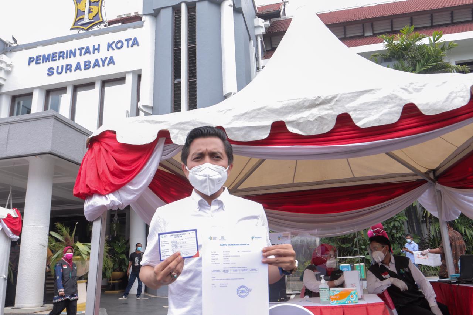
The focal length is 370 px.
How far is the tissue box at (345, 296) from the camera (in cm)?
360.0
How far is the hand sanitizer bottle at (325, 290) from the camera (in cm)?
374.2
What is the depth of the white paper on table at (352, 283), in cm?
375.8
